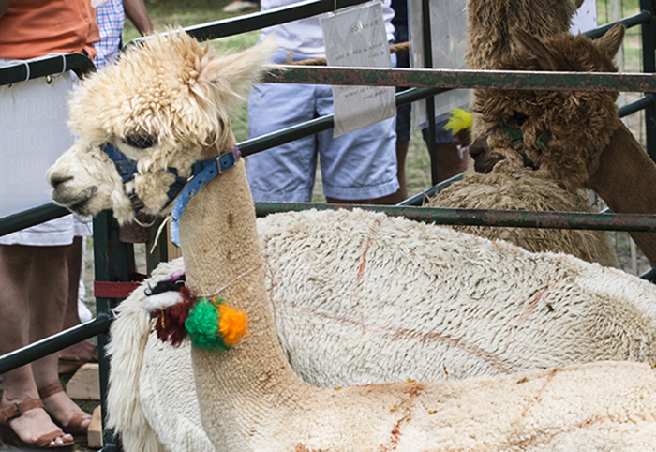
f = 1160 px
> width check, the red tassel seen at column 173, row 320 vs 2cm: is it wider
Yes or no?
Yes.
> How much is the width of the orange pom-pom seen at column 231, row 324 (centimeters)? Digits only.
4
> How long is the red tassel seen at column 173, row 320 in reality (centimeters)? Digits only.
8
